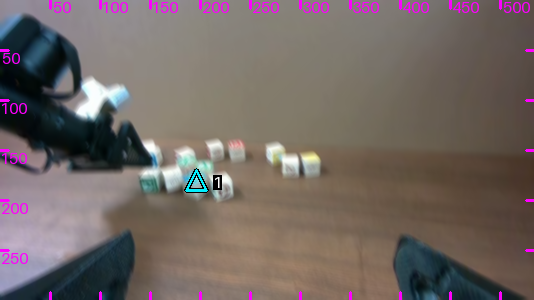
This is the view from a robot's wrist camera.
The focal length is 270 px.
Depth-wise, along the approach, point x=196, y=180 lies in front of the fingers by 0.313 m.
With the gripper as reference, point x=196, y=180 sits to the left.
